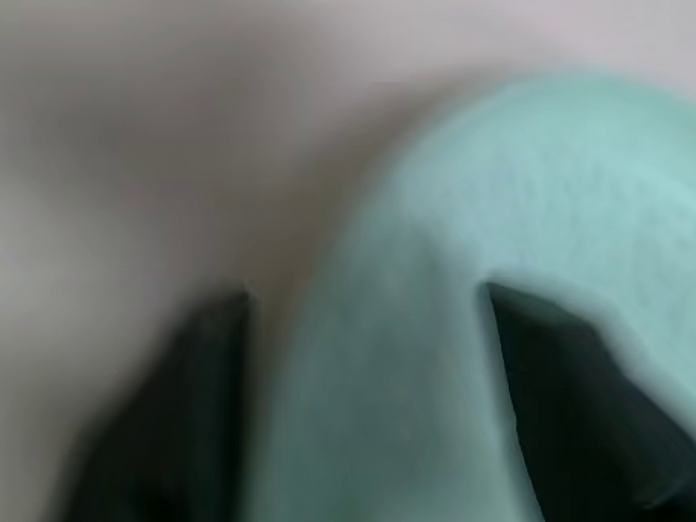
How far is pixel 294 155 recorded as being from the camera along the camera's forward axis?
0.117m

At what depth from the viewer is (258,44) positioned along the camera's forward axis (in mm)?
122

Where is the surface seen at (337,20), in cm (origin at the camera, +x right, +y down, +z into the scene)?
(-0.2, -5.3, 13.2)

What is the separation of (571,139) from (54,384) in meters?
0.129

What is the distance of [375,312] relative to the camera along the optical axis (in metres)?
0.110

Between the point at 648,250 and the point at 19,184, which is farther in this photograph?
the point at 648,250

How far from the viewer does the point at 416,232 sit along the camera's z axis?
0.120 metres

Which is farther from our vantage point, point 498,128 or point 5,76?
point 498,128

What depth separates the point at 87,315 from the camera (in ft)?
0.311

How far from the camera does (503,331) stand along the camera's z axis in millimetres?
93

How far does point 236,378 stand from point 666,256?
0.427 ft

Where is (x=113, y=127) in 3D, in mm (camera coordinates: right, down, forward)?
(-42, -24, 105)

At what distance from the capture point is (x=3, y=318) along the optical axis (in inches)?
3.52

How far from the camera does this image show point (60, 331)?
0.303 feet

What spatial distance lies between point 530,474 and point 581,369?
0.77 inches

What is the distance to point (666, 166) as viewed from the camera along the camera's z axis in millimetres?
168

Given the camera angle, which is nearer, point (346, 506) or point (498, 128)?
point (346, 506)

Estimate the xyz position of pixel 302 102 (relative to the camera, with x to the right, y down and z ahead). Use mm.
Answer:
(-9, -32, 122)

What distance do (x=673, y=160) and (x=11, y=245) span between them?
165 millimetres

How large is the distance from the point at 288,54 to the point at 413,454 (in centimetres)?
8.2
